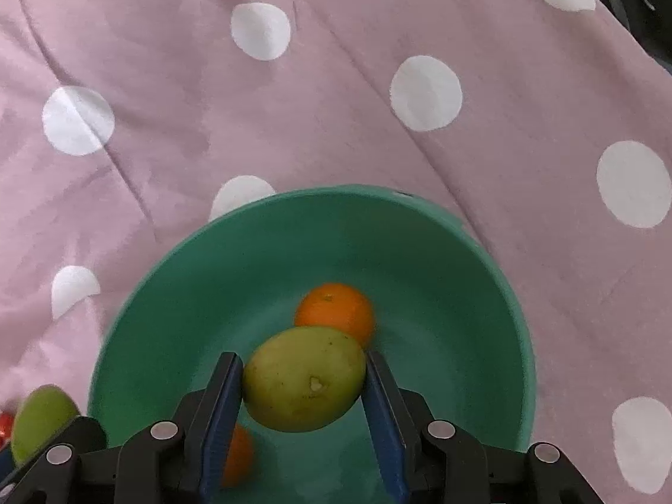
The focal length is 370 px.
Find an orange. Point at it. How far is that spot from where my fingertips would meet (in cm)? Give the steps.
Where the fingertips would meet: pixel (305, 367), depth ≈ 12.9 cm
Orange: pixel (335, 306), depth ≈ 19.3 cm
Ahead = object depth − fingertip depth = 19.3 − 12.9 = 6.4 cm
Right of the fingertips ≈ 1.6 cm
Down from the fingertips ≈ -1.6 cm
Distance = √(ahead² + right² + down²) = √(6.4² + 1.6² + (-1.6)²) = 6.8 cm
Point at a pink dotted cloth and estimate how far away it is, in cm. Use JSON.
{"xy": [174, 57], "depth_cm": 27.7}
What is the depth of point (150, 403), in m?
0.188
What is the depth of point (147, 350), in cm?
19.5
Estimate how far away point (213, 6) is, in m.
0.268
